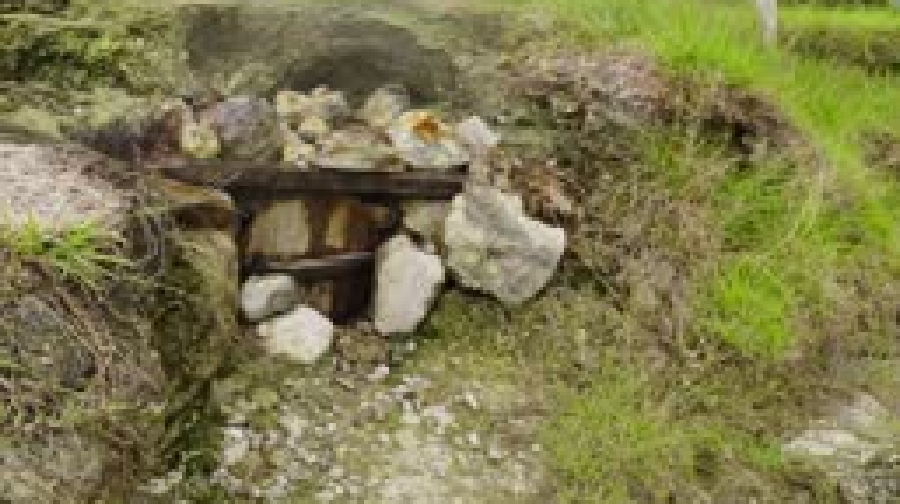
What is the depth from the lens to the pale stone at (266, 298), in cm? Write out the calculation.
Edges: (239, 298), (301, 298)
True span across the view ≈ 22.8 cm
Span in pixels = 301 - 239 = 62 px
Focal length ≈ 860 px
Distance = focal length * true span / span in pixels = 860 * 22.8 / 62 = 316.3 cm
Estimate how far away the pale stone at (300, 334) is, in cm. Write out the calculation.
Edges: (255, 331), (335, 331)
True span across the view ≈ 29.1 cm
Span in pixels = 335 - 255 = 80 px
Distance = focal length * true span / span in pixels = 860 * 29.1 / 80 = 312.8 cm
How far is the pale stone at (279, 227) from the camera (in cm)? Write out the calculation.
Edges: (248, 230), (311, 230)
True span across the view ≈ 24.1 cm
Span in pixels = 311 - 248 = 63 px
Distance = focal length * true span / span in pixels = 860 * 24.1 / 63 = 329.0 cm
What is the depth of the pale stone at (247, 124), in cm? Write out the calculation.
Edges: (202, 118), (279, 118)
True span across the view ≈ 31.2 cm
Span in pixels = 279 - 202 = 77 px
Distance = focal length * true span / span in pixels = 860 * 31.2 / 77 = 348.5 cm
